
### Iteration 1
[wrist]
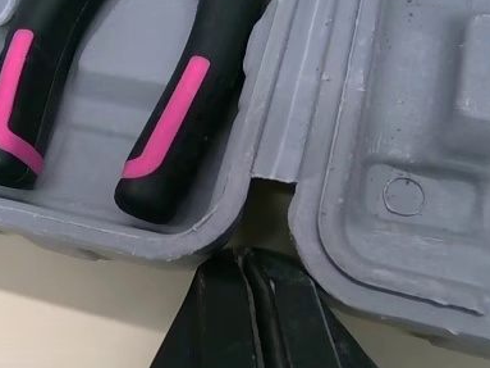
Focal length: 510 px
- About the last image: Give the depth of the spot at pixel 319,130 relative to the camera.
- 8.8 cm

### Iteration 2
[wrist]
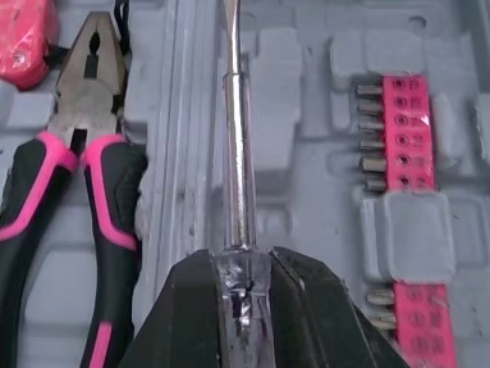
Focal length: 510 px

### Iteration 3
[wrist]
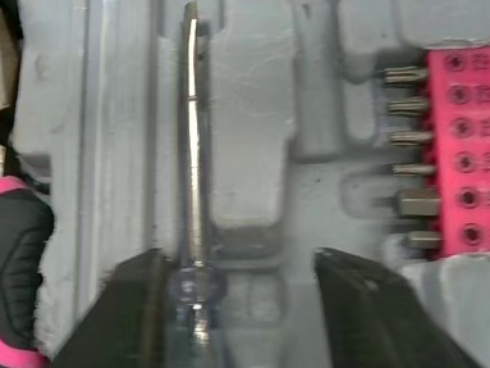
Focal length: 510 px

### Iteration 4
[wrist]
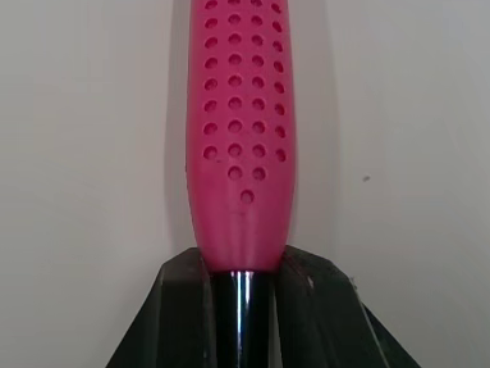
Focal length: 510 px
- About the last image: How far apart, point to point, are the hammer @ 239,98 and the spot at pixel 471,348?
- 6.3 cm

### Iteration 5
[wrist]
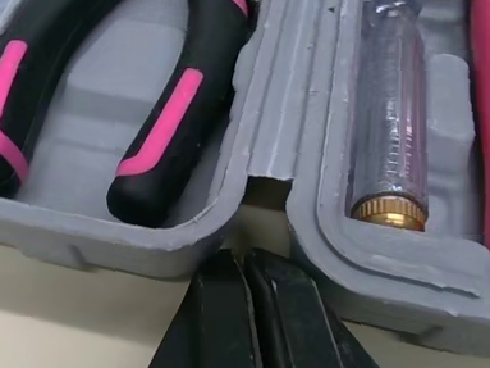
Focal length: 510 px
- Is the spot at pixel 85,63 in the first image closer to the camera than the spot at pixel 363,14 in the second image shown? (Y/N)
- Y
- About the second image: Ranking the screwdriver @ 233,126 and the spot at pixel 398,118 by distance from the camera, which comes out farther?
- the spot at pixel 398,118
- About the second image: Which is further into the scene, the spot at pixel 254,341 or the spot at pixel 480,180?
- the spot at pixel 480,180
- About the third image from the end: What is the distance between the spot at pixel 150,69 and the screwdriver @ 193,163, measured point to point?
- 2.4 cm
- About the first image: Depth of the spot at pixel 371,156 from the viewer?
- 9.8 cm
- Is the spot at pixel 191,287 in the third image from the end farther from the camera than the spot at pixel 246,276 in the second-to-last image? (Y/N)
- Y
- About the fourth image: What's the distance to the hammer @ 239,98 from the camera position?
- 9.3 cm
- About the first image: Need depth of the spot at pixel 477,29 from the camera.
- 10.4 cm
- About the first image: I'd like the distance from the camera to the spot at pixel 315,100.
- 9.1 cm
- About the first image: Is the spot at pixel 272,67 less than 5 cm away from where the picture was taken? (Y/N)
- N
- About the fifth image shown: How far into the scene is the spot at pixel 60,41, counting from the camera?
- 11.1 cm
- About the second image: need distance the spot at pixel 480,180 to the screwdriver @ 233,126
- 11.1 cm
